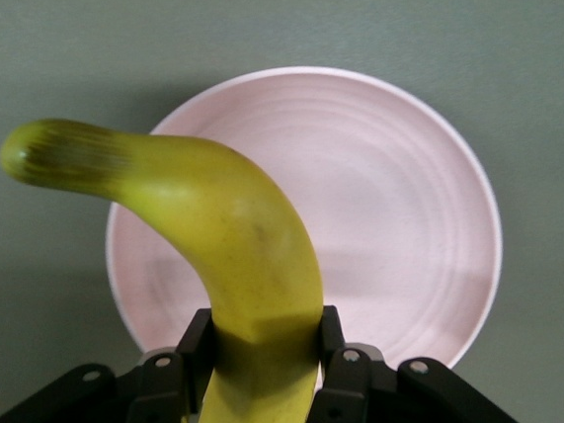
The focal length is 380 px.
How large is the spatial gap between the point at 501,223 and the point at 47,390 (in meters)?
0.209

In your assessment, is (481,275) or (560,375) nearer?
(481,275)

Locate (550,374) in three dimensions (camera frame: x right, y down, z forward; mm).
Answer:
(161, 98, 224)

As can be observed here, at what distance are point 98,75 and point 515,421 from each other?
21.5 centimetres

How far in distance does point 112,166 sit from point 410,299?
0.540 feet

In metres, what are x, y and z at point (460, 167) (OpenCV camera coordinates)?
(0.086, -0.021, 0.179)

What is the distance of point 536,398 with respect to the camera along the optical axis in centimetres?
22.9

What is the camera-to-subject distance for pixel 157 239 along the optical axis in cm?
20.1

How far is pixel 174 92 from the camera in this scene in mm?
192

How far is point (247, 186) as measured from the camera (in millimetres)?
111

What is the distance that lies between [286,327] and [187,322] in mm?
111

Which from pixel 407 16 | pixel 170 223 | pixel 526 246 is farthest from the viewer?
pixel 526 246

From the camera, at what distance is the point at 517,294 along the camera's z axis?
0.212 metres

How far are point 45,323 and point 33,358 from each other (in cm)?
2.7

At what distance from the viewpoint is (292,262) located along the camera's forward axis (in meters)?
0.116

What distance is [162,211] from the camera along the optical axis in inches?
4.19

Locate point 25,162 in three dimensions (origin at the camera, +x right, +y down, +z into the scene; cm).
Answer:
(-6.7, -1.3, 10.1)

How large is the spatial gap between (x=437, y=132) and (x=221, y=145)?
10.7 cm

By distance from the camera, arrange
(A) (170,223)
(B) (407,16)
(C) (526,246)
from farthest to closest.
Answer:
(C) (526,246) → (B) (407,16) → (A) (170,223)

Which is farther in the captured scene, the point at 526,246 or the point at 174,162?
the point at 526,246

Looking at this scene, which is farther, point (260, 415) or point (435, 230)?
point (435, 230)

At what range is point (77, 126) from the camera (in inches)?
4.20

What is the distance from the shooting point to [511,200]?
0.198 metres
